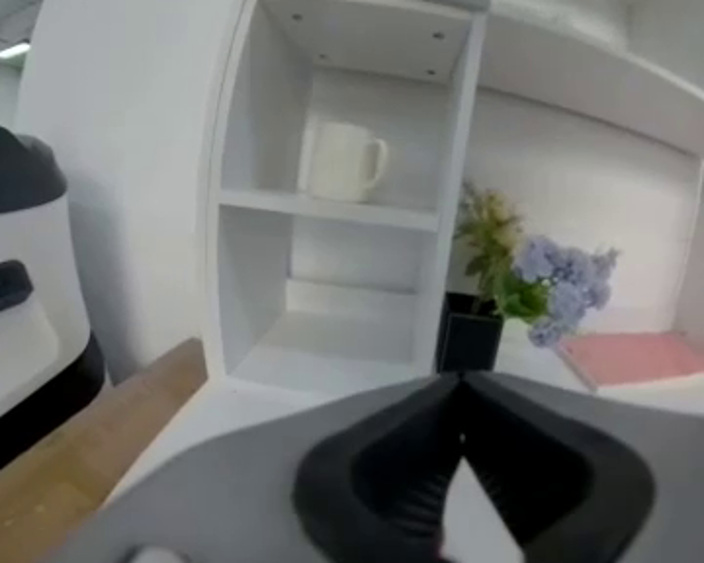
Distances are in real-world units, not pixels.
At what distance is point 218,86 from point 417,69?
0.314 metres

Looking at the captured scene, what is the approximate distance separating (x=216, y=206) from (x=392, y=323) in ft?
1.285

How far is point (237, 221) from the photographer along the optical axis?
1.320 feet

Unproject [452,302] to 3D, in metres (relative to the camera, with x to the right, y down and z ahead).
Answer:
(0.170, 0.039, 0.490)

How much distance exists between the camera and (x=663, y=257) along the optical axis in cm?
47.0

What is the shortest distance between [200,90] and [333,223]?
1.358 feet

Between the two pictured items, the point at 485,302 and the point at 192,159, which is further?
the point at 192,159

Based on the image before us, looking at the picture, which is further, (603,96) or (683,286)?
(683,286)

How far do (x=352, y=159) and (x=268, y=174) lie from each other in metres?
0.163

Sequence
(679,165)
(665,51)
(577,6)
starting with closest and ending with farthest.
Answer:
(665,51) → (577,6) → (679,165)

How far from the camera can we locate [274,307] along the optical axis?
1.899 feet

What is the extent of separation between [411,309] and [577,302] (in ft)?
1.137

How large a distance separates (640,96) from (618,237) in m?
0.344

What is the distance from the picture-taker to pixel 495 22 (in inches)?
9.31

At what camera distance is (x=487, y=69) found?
1.209 feet

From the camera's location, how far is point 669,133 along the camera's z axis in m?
0.332

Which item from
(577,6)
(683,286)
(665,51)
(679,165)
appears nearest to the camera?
(665,51)

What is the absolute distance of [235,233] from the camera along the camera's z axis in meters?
0.405

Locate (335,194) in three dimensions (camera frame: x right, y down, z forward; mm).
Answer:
(-24, -110, 375)

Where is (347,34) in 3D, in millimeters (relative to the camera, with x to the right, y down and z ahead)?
(-30, -338, 334)

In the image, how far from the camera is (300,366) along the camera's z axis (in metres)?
0.472

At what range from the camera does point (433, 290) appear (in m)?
0.343

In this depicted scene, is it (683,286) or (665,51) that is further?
(683,286)
